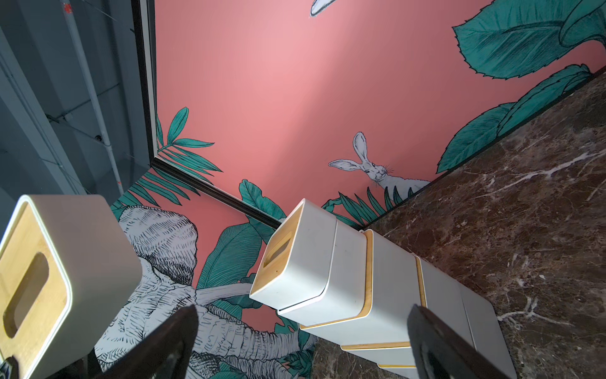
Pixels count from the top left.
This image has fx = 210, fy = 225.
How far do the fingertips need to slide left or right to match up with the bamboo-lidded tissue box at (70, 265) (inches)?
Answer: Best guess: 5.5 in to the left.
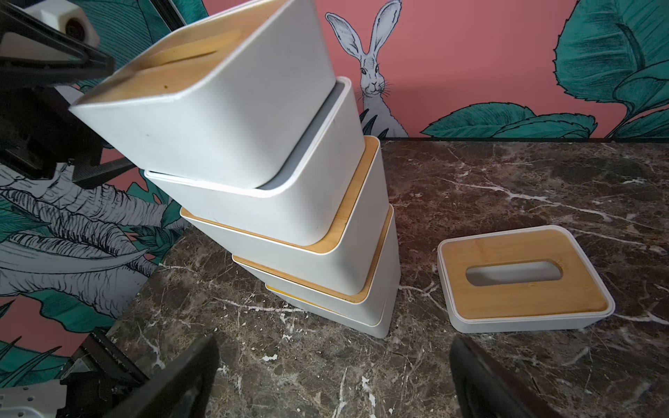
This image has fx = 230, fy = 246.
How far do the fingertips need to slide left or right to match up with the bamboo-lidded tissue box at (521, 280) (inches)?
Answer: Best guess: 10.9 in to the right.
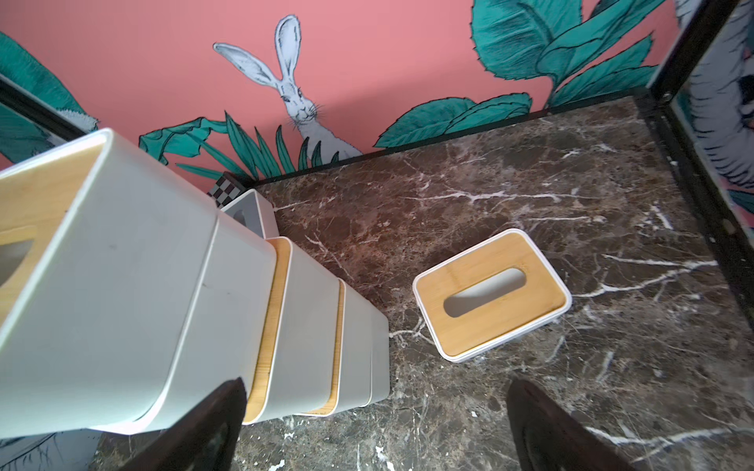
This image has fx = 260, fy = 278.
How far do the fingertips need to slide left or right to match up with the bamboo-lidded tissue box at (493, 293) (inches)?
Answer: Best guess: 6.6 in to the right.
